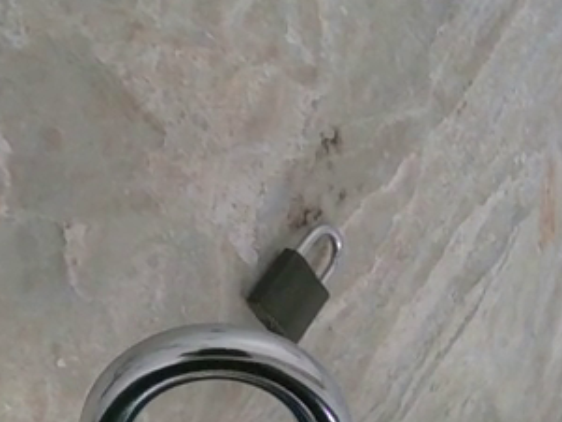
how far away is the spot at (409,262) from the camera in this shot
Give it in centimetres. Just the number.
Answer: 36.8
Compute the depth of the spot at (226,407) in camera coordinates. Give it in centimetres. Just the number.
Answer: 29.7
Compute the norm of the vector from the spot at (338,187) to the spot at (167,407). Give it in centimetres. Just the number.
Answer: 11.9
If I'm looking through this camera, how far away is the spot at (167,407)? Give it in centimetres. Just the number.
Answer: 27.4
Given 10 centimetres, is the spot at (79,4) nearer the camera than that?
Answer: no
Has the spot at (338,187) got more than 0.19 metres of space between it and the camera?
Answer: yes
